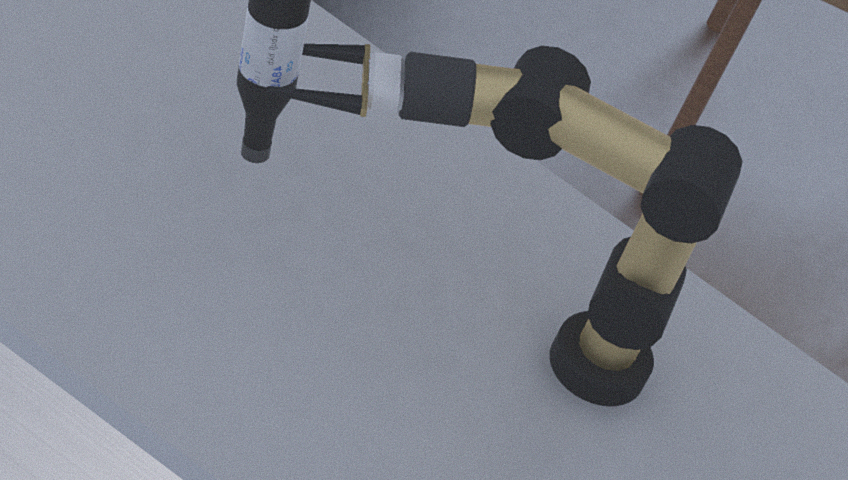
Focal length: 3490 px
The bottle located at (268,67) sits 3.41 meters from the camera.
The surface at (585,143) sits 3.41 meters from the camera.
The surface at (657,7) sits 4.93 meters from the camera.
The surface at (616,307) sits 3.45 meters from the camera.
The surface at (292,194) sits 3.61 meters from the camera.
